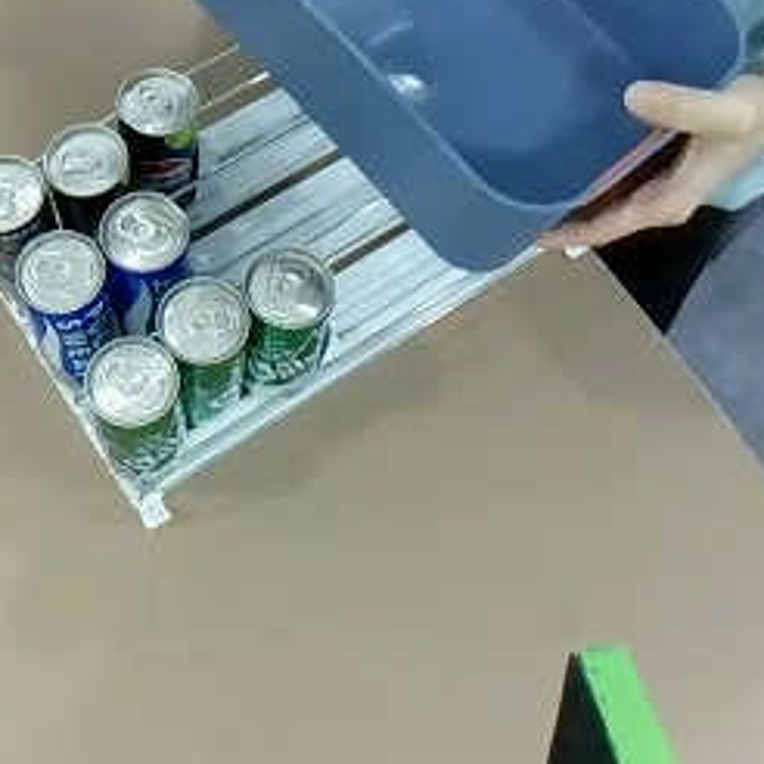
[request] Am I right that the green can near column 131, row 377 is wider than 9 cm?
Options: No | Yes
[reply] No
[request] please estimate depth for the blue can near column 63, row 274
Options: 125.9 cm | 178.4 cm | 62.7 cm | 88.8 cm
[reply] 62.7 cm
